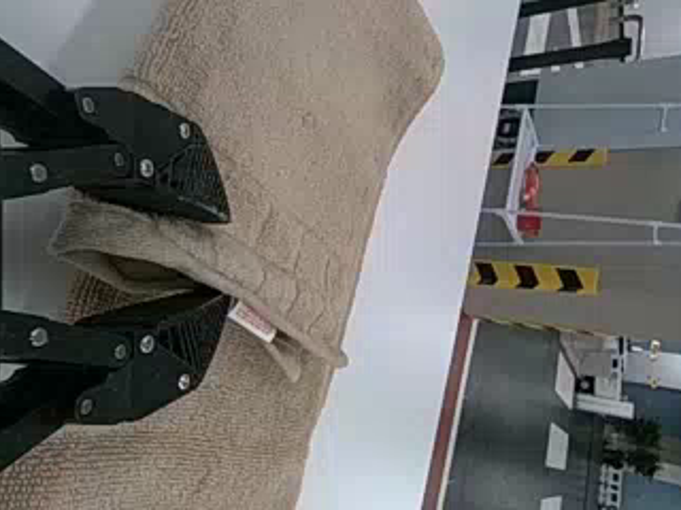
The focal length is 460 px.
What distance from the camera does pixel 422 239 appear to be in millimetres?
412

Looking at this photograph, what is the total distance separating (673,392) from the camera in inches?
419.46

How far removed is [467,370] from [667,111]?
1.932 meters

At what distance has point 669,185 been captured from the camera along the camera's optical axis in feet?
6.054

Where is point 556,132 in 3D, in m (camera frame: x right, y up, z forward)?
(1.073, 0.608, 2.188)

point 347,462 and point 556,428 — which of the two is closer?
point 347,462

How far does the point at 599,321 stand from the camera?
2249 mm

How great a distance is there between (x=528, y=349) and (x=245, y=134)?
4.779 metres

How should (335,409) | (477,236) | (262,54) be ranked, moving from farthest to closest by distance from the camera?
(477,236)
(335,409)
(262,54)

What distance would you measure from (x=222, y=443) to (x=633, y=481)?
14.163 metres

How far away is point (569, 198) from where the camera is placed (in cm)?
206.5

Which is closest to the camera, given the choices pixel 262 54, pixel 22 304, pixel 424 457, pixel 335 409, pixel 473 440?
pixel 22 304

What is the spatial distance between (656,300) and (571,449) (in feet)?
22.177

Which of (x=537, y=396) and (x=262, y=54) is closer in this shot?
(x=262, y=54)

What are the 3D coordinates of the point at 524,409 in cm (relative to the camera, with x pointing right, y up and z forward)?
(185.5, -155.7, 447.8)

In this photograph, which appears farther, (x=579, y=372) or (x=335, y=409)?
(x=579, y=372)

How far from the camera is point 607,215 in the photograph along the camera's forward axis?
6.346ft

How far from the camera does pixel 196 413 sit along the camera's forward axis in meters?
0.217

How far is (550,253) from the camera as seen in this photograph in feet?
6.533

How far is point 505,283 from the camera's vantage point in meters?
2.097

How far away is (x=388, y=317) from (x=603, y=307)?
2.068m

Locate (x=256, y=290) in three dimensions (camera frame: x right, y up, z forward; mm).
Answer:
(-40, -17, 230)

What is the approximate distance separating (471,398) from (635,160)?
190.5 centimetres
